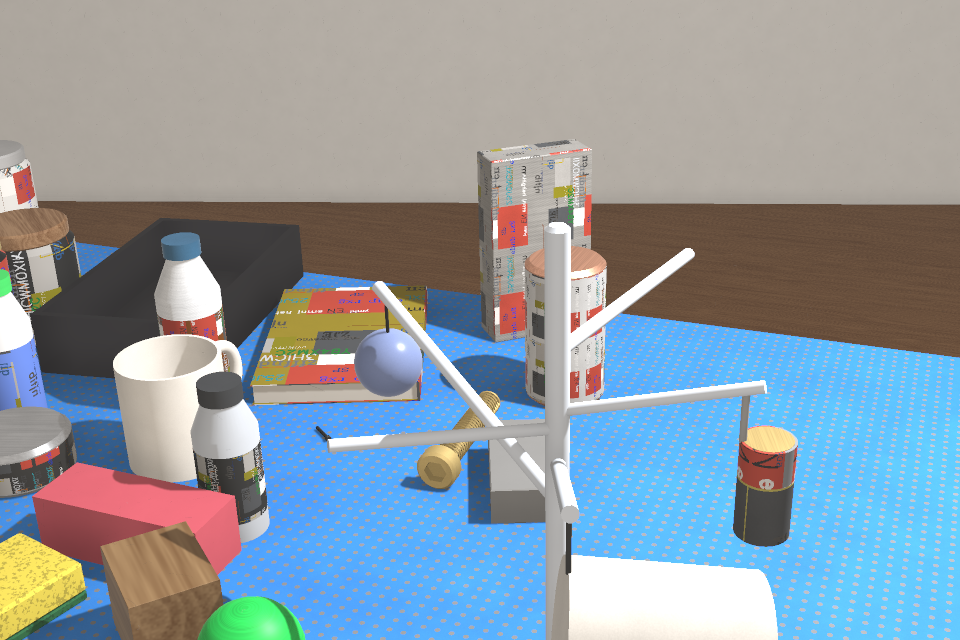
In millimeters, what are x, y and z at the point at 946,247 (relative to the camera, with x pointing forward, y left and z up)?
(3392, -1310, 204)

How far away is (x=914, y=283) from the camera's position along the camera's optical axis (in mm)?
3164

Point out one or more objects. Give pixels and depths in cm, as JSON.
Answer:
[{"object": "bottle", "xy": [230, 450], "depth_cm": 80.3}, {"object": "mug", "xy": [166, 400], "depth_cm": 87.9}]

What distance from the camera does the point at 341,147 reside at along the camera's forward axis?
12.501 feet

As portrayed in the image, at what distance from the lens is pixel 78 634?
74.8cm

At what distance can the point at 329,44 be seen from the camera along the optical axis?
3.678m

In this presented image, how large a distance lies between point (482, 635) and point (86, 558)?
0.281 metres

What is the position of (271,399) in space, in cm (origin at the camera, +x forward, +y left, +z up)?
(101.6, 17.5, -6.7)

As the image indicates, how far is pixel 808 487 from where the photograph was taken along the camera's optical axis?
2.885 ft

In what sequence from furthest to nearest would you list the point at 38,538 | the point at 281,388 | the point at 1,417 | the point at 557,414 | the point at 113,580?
the point at 281,388 → the point at 1,417 → the point at 38,538 → the point at 113,580 → the point at 557,414

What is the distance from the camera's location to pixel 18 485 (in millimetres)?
888

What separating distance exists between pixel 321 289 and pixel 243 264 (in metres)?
0.131

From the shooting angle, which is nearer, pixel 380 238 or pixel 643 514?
pixel 643 514

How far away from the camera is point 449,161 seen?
3.799 meters

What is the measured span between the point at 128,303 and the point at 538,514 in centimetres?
56.2

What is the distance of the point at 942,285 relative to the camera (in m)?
3.147

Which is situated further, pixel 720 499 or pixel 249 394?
pixel 249 394

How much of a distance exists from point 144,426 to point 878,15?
10.236 ft
